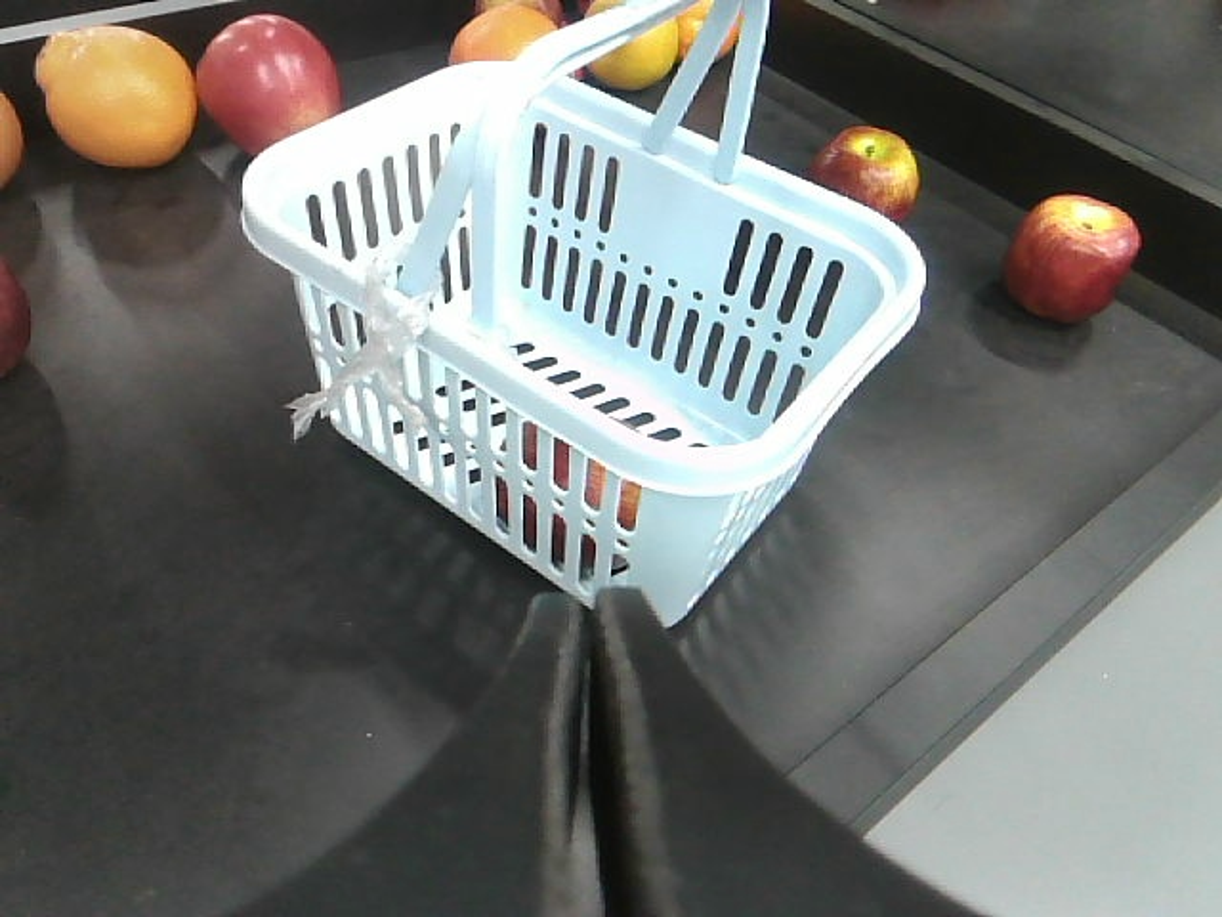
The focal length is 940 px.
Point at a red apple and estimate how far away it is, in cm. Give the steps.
Pixel: (264, 75)
Endpoints: (205, 107), (325, 48)
Size in the image = √((325 - 205)² + (107 - 48)²) = 134 px
Real size ≈ 9.1 cm
Distance from the camera = focal length · real size / size in the image = 940 · 9.1 / 134 = 63.8 cm
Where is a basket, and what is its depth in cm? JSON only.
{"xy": [642, 314], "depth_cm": 55.4}
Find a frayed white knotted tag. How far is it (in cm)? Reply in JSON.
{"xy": [396, 323], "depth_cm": 35.0}
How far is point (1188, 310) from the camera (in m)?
0.658
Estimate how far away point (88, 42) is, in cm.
61.6
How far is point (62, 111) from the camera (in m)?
0.618
